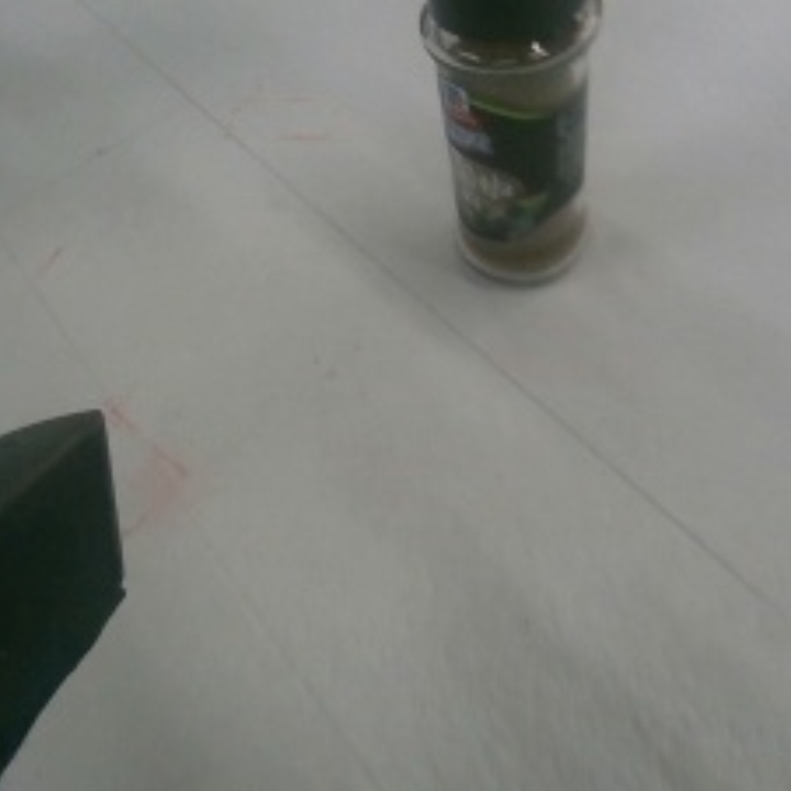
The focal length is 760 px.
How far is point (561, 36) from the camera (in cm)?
17.0
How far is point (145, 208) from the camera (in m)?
0.277
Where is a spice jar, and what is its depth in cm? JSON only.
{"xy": [509, 138], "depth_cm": 18.7}
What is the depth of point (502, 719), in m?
0.168
